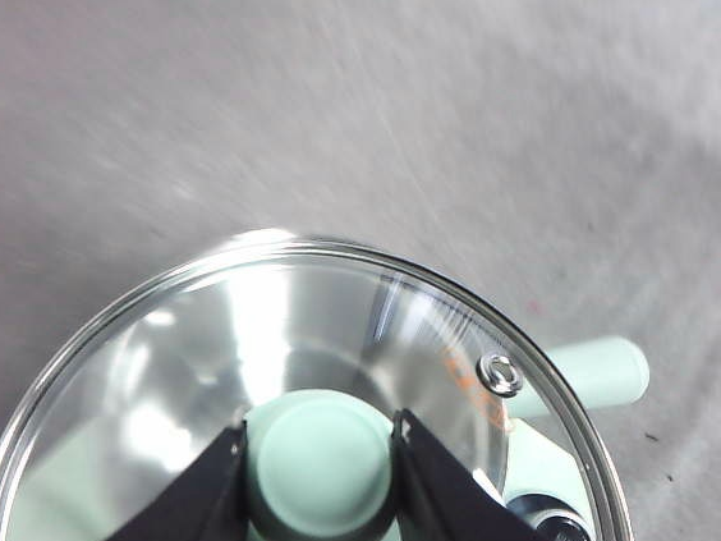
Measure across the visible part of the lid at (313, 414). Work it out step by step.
Physical span ≈ 15.0 cm
Opposite edges: (11, 420), (581, 409)
Span in the image = sqrt((581 - 11)^2 + (420 - 409)^2) = 570 px
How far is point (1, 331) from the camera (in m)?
0.363
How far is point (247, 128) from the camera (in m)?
0.455
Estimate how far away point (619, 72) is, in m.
0.527
